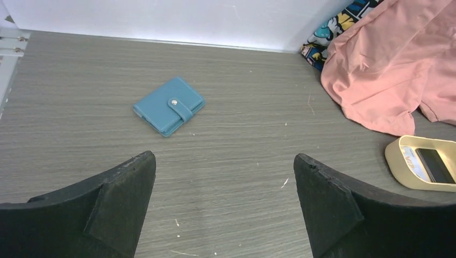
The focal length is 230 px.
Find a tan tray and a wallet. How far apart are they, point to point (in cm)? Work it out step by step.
Tan tray: at (409, 172), depth ≈ 42.6 cm
Wallet: at (168, 107), depth ≈ 39.5 cm
Offset in the image plane ≈ 45.3 cm
Depth offset = 42.6 − 39.5 = 3.1 cm
Straight-line distance = √(offset in the image plane² + depth offset²) = √(45.3² + 3.1²) = 45.4 cm
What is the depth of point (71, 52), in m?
0.429
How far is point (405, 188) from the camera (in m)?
0.450
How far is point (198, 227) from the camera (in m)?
0.325
